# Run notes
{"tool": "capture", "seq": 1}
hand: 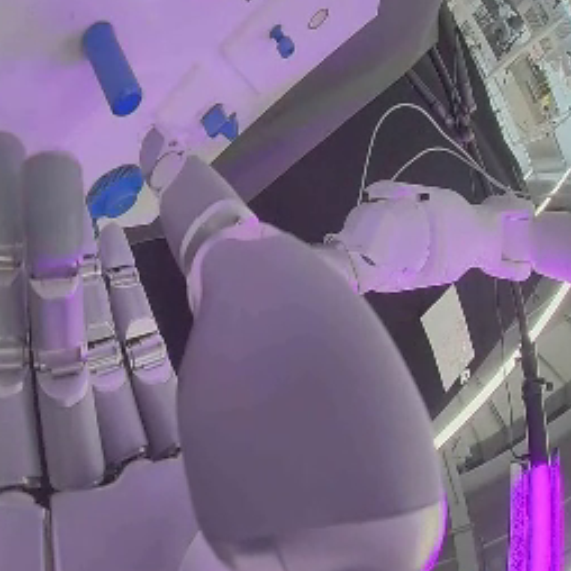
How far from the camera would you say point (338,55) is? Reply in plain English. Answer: From the viewpoint of this photo, point (338,55) is 35.2 centimetres away.
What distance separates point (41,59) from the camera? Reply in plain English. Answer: The image puts point (41,59) at a depth of 9.8 centimetres.
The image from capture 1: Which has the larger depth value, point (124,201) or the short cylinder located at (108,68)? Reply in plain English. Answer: Between point (124,201) and the short cylinder located at (108,68), the greater distance from the camera belongs to point (124,201).
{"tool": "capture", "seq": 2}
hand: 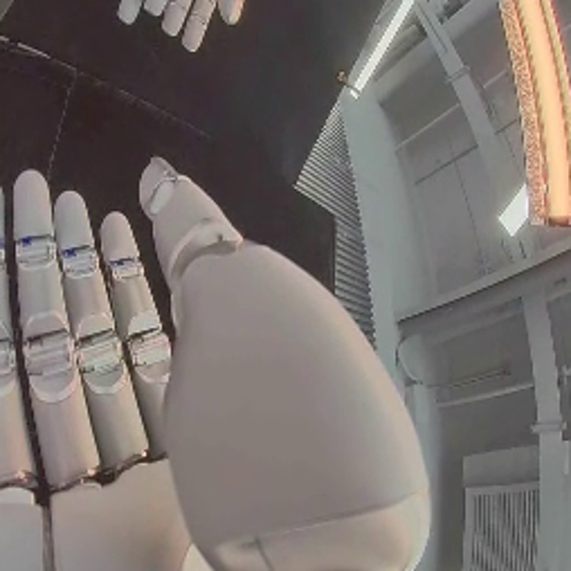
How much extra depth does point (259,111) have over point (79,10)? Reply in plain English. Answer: From the camera, point (259,111) is more distant than point (79,10) by 40.1 centimetres.
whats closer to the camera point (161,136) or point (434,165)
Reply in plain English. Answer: Of point (434,165) and point (161,136), the one nearer the lens is point (161,136).
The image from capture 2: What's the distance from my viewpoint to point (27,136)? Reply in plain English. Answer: Point (27,136) has a depth from the camera of 57.5 centimetres.
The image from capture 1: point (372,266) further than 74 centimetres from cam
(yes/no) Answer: no
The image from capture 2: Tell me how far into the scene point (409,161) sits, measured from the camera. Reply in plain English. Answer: Point (409,161) has a depth from the camera of 280.6 centimetres.
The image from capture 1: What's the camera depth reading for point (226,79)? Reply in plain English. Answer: Along the camera's viewing axis, point (226,79) is 23.5 centimetres out.
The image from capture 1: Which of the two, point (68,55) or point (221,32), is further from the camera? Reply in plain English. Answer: Between point (68,55) and point (221,32), the one lying at greater depth is point (221,32).
